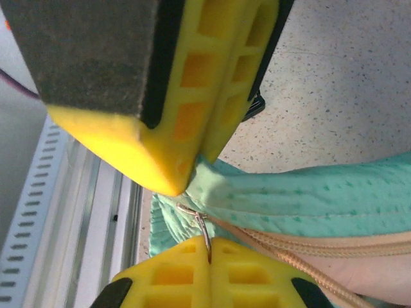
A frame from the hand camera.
The orange zipper at pixel (289,246), left or right of the fingertips, and how much (metres)? Answer: Right by 0.034 metres.
What's the approach distance from the fingertips to the orange zipper at pixel (289,246) (metres)? Answer: 0.011 metres.
